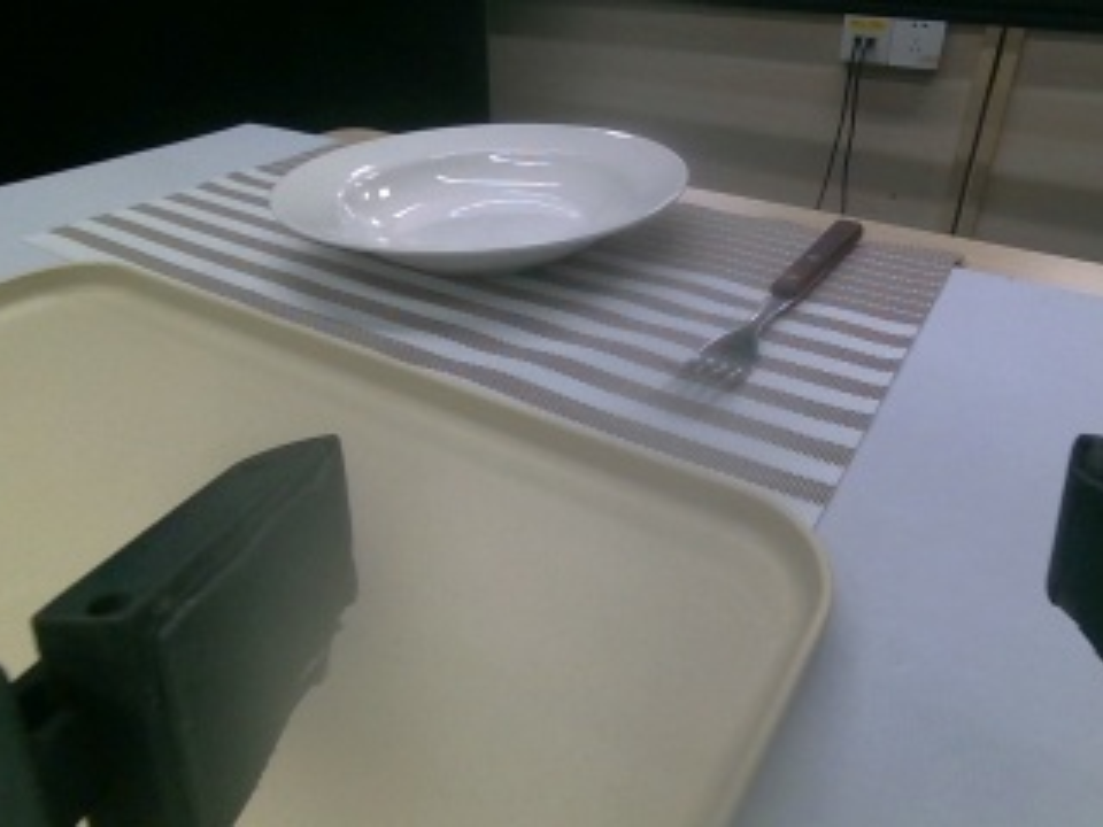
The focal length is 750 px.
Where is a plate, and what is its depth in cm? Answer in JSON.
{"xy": [480, 191], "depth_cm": 44.6}
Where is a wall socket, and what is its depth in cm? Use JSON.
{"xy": [894, 39], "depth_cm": 129.7}
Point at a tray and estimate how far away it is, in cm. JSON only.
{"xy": [560, 604], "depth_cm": 19.2}
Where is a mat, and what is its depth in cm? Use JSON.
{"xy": [594, 339], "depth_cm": 31.3}
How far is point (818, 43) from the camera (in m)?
1.351
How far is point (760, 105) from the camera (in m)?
1.446
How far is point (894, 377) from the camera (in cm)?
28.9
